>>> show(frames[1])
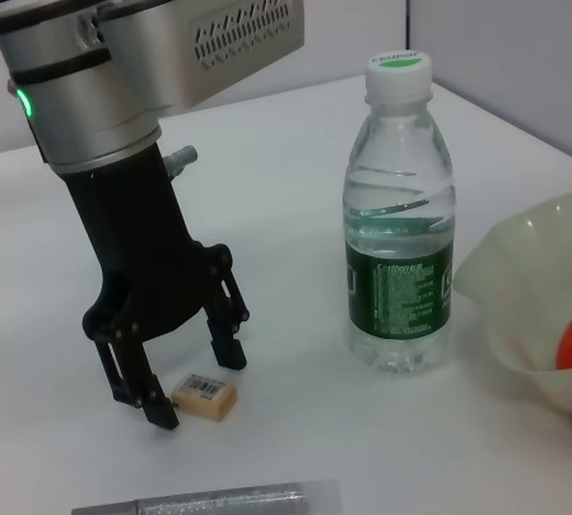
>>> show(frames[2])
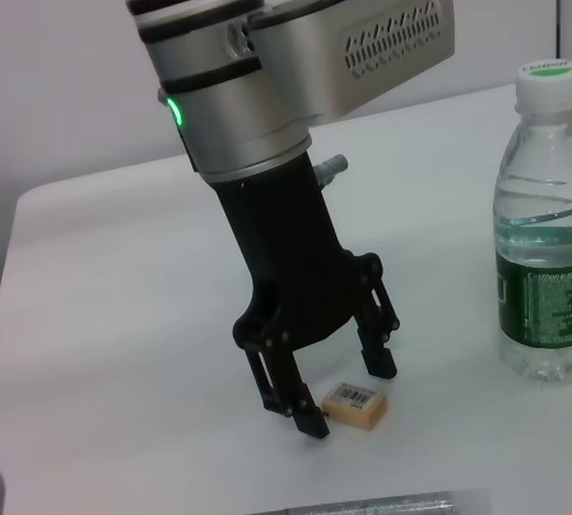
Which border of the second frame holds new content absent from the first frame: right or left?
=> left
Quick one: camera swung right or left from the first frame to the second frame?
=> left
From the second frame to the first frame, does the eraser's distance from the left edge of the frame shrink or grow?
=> shrink
